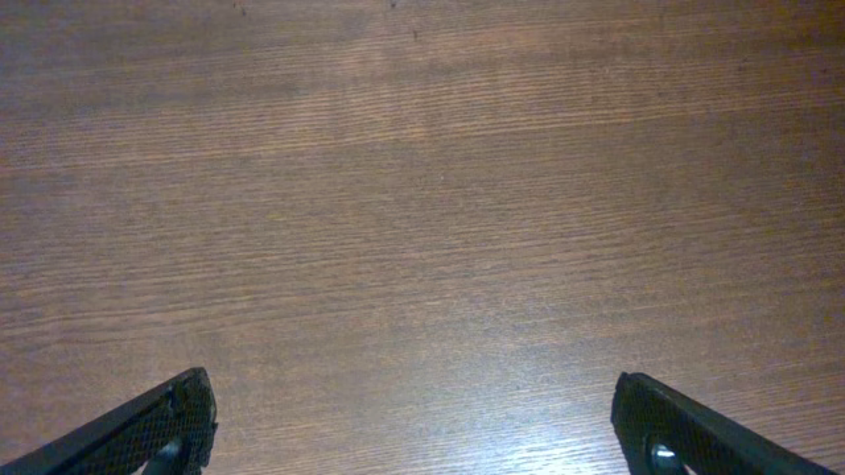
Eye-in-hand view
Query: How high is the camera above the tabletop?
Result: Approx. 27.2 centimetres.
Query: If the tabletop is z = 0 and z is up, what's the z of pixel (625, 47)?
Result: Approx. 0.0 centimetres.
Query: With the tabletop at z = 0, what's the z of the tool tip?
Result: Approx. 17.6 centimetres.
